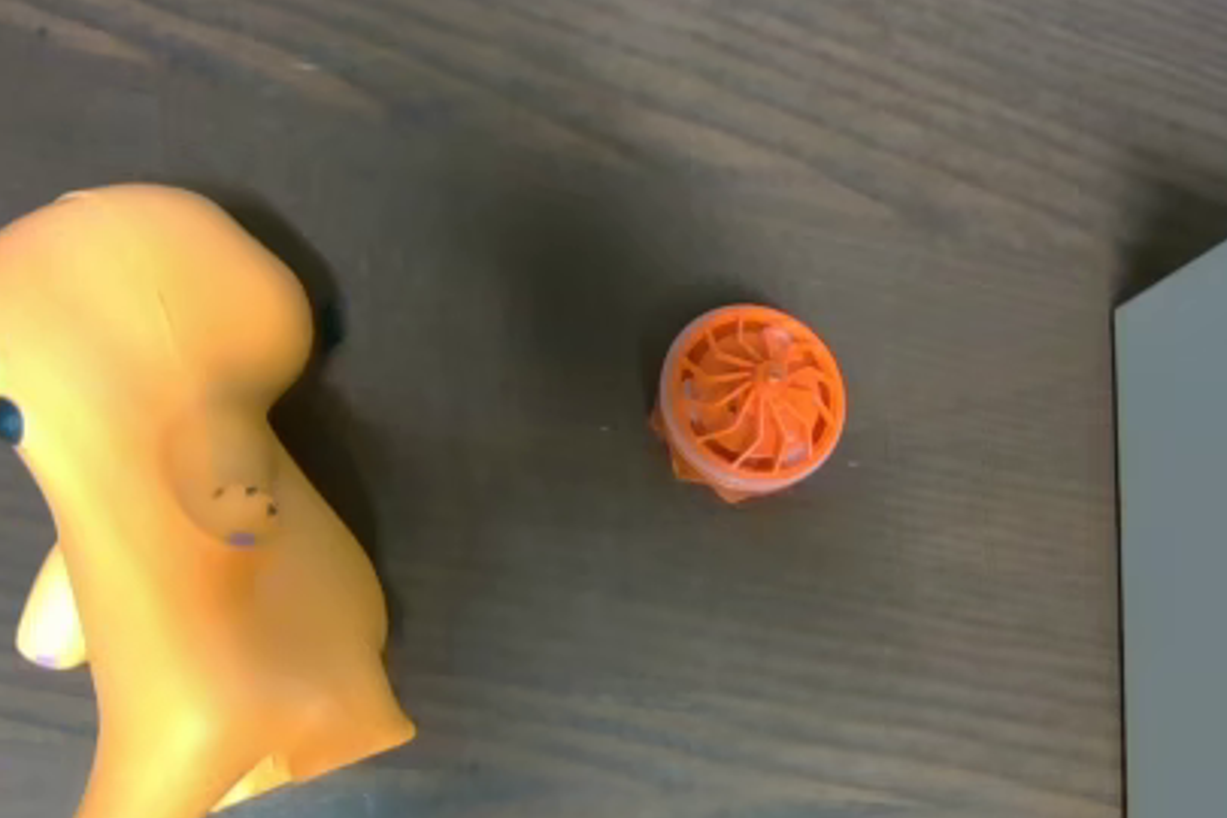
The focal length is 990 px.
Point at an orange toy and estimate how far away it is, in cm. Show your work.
Pixel: (128, 340)
Opposite edges: (79, 195), (218, 807)
Size in pixels = √((218 − 79)² + (807 − 195)²) = 628 px
Physical size ≈ 12.8 cm
Depth = focal length × physical size ÷ size in pixels = 990 × 12.8 ÷ 628 = 20.2 cm
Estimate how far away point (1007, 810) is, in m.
0.29
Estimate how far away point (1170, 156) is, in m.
0.35
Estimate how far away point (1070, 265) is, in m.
0.33
